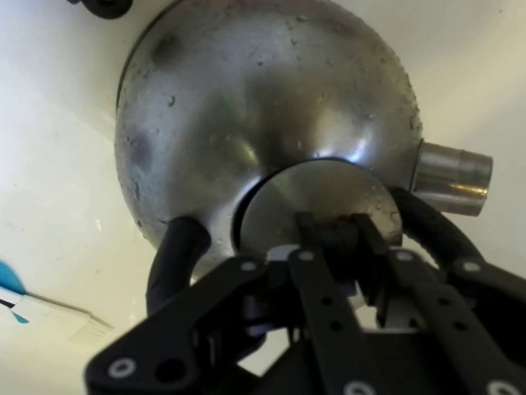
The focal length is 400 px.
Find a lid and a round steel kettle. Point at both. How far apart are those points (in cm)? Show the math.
Lid: at (314, 188), depth ≈ 15.3 cm
Round steel kettle: at (254, 99), depth ≈ 15.6 cm
Gap in the image plane ≈ 4.2 cm
Depth gap = 15.6 - 15.3 = 0.3 cm
Straight-line distance = √(gap in the image plane² + depth gap²) = √(4.2² + 0.3²) = 4.2 cm
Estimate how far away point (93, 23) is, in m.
0.242
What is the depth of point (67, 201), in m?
0.306
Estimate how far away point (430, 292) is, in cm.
10.1
